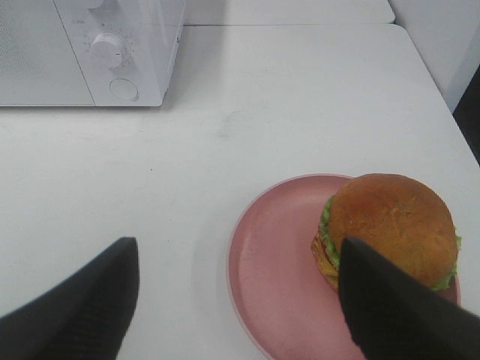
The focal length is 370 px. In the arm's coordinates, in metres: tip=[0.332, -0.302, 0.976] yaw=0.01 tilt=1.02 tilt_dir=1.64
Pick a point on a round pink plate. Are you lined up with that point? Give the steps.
Round pink plate: pixel (277, 256)
Spot straight below the gripper: below the image
Gap right in the image ≈ 0.023 m
Gap up in the image ≈ 0.109 m
Image right, in the arm's axes = (cos(yaw), sin(yaw)) = (cos(0.01), sin(0.01)) = (1.000, 0.010)
Image up, in the arm's axes = (-sin(yaw), cos(yaw)) = (-0.010, 1.000)
Move = gap right × image right + gap up × image up = 0.023 × (1.000, 0.010) + 0.109 × (-0.010, 1.000) = (0.022, 0.109) m
Goal = tip + move = (0.332, -0.302) + (0.022, 0.109) = (0.354, -0.193) m
Length of the move = √(0.022² + 0.109²) = 0.111 m
Lined up (within 0.02 m)? 0.111 ≥ 0.02, so no
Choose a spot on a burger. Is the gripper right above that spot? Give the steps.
Burger: pixel (390, 226)
Spot straight below the gripper: below the image
Gap right in the image ≈ 0.106 m
Gap up in the image ≈ 0.088 m
Image right, in the arm's axes = (cos(yaw), sin(yaw)) = (cos(0.01), sin(0.01)) = (1.000, 0.010)
Image up, in the arm's axes = (-sin(yaw), cos(yaw)) = (-0.010, 1.000)
Move = gap right × image right + gap up × image up = 0.106 × (1.000, 0.010) + 0.088 × (-0.010, 1.000) = (0.105, 0.089) m
Goal = tip + move = (0.332, -0.302) + (0.105, 0.089) = (0.437, -0.213) m
Length of the move = √(0.105² + 0.089²) = 0.138 m
Lined up (within 0.02 m)? 0.138 ≥ 0.02, so no
